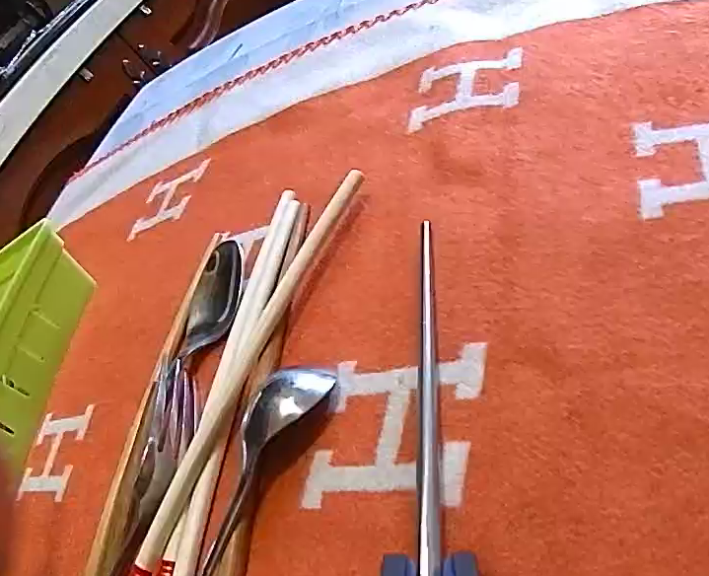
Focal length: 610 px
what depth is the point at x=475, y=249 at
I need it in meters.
~0.177 m.
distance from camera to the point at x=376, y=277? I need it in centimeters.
~19.2 cm.
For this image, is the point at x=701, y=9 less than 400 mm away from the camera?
Yes.
